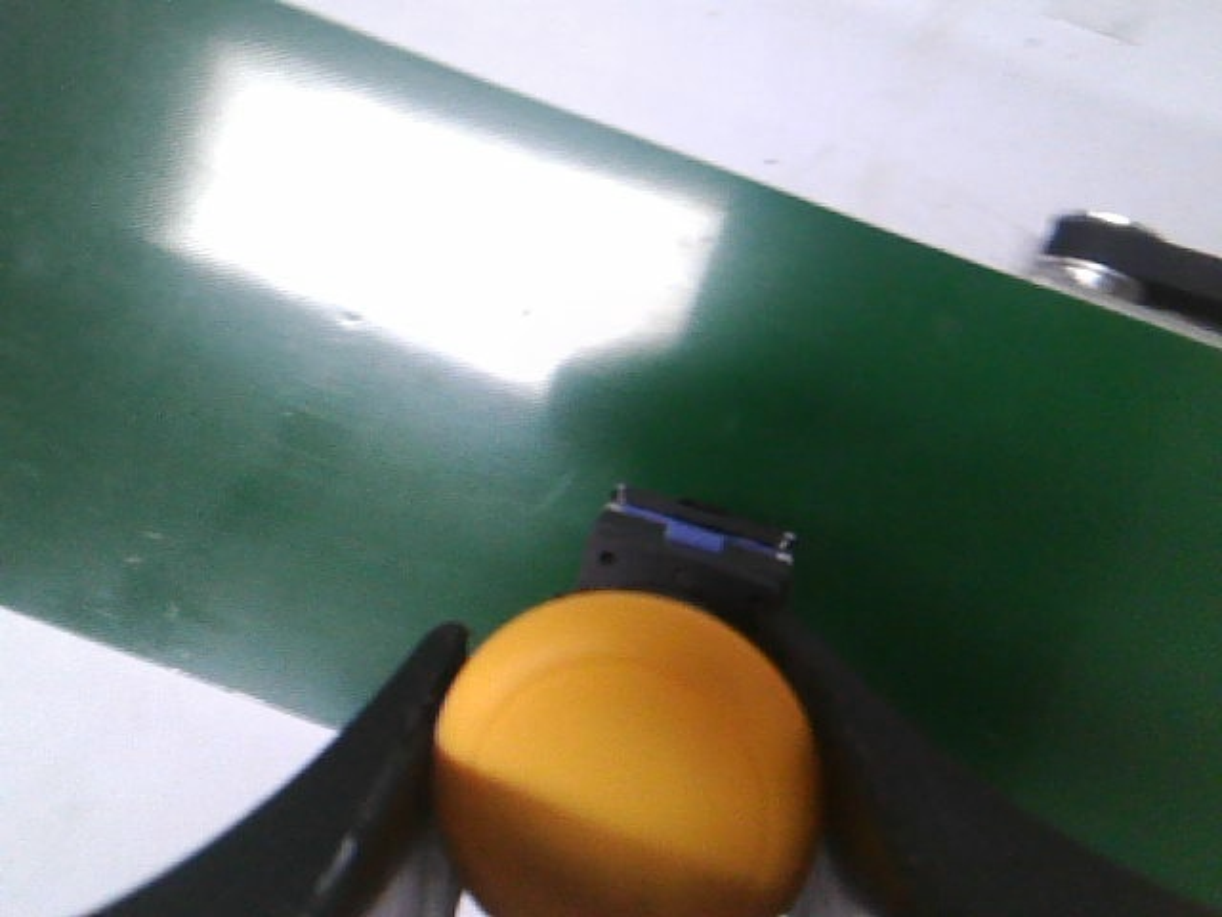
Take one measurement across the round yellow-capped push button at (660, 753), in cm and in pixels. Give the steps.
Real size ≈ 3.6 cm
Edges: (436, 753), (816, 753)
Size in pixels = 816 - 436 = 380 px
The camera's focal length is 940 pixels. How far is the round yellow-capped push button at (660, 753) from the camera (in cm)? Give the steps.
Distance = focal length * real size / size in pixels = 940 * 3.6 / 380 = 8.9 cm
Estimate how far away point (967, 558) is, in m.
0.21
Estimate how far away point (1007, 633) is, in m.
0.21
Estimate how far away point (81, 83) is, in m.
0.21
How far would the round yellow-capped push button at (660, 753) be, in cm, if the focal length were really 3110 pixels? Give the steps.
Distance = focal length * real size / size in pixels = 3110 * 3.6 / 380 = 29.5 cm
